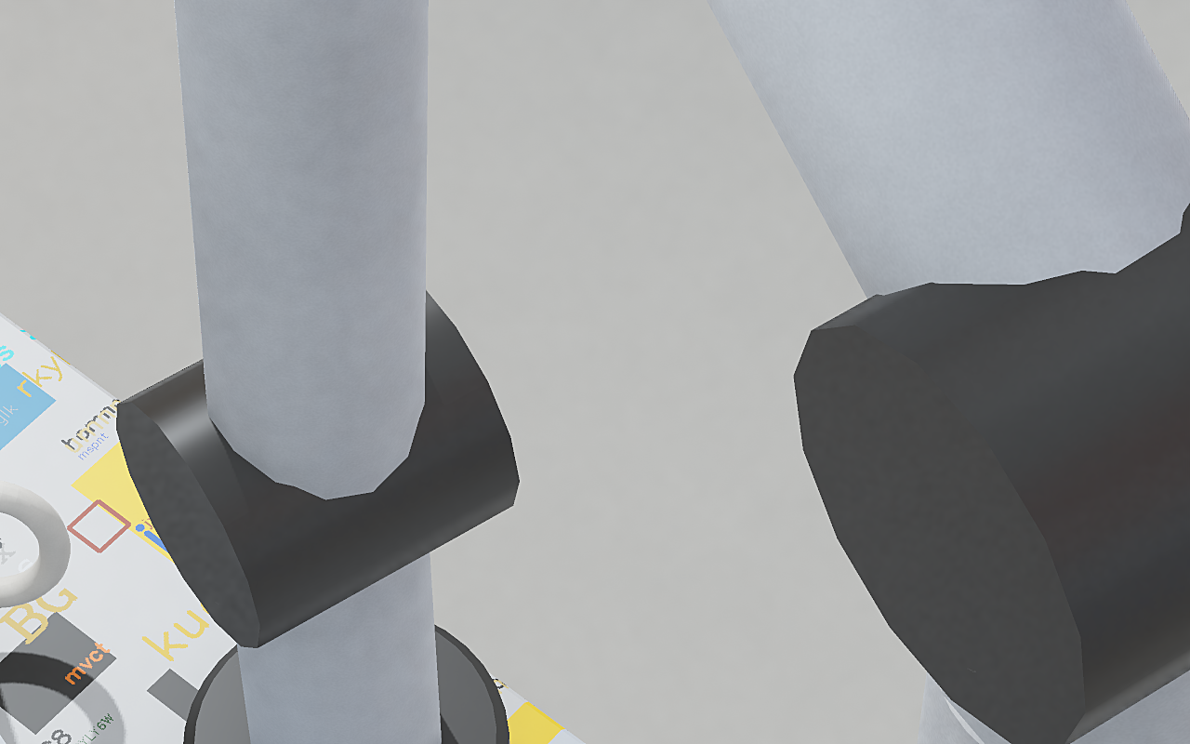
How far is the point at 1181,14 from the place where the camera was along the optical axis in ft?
8.09

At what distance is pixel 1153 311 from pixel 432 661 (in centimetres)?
59.1

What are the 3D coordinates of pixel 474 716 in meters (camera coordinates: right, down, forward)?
(-0.038, 0.108, 1.228)

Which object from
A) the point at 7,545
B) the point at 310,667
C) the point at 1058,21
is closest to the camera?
the point at 1058,21

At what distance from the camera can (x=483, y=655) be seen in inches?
86.34

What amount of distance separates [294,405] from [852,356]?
0.41 meters

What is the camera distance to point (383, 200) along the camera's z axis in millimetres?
951

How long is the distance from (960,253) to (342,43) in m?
0.30

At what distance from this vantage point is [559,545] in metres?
2.23

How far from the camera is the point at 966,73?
2.016 ft

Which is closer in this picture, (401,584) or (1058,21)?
(1058,21)

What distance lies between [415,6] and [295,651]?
283 mm

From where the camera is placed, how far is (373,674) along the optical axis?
114.2 cm

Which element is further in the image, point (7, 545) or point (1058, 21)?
point (7, 545)

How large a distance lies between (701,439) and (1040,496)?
168.2 centimetres

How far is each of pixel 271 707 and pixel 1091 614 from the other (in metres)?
0.59

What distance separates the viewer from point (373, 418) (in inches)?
40.62

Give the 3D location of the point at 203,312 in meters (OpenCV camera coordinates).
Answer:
(-0.101, -0.015, 1.011)

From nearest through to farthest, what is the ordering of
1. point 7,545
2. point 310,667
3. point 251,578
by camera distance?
1. point 251,578
2. point 310,667
3. point 7,545

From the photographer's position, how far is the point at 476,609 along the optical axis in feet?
7.25

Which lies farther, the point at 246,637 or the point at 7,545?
the point at 7,545

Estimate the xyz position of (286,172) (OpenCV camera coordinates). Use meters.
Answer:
(-0.073, -0.047, 0.928)

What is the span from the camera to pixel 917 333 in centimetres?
61.2
